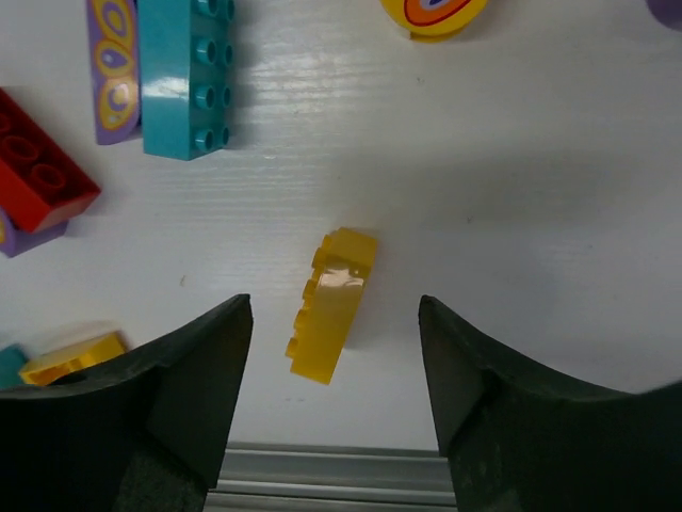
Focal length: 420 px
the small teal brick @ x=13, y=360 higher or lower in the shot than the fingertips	lower
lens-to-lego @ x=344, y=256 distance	0.169 m
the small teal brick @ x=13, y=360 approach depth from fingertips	0.027 m
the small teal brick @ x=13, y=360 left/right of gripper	left
